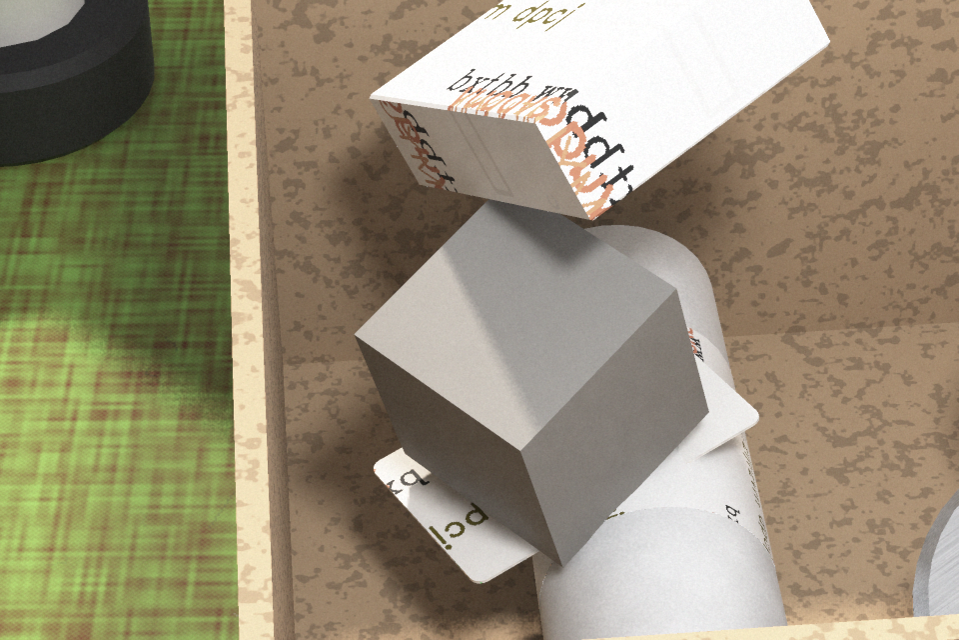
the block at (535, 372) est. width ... 8 centimeters
